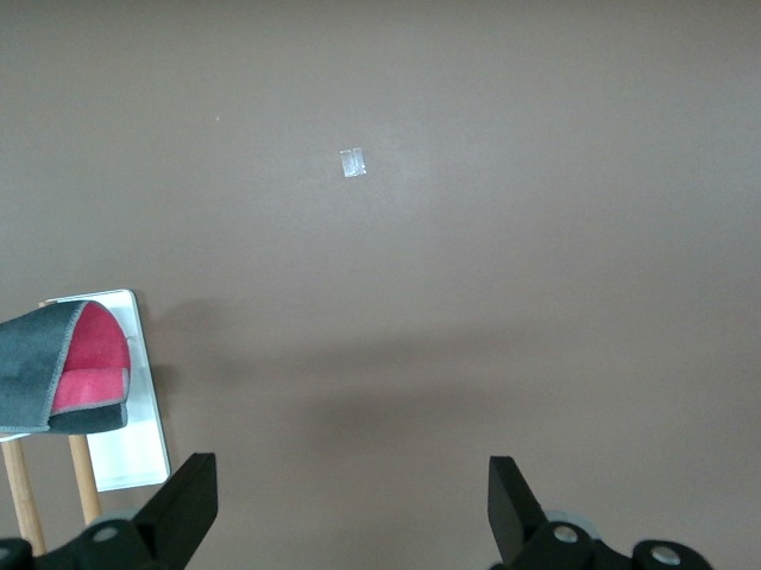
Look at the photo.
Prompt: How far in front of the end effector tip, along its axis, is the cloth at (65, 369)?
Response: Roughly 278 mm.

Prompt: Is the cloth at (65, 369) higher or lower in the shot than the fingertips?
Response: Higher.

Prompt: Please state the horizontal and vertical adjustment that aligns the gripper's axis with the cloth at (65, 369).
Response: Left: 300 mm; down: 40 mm.

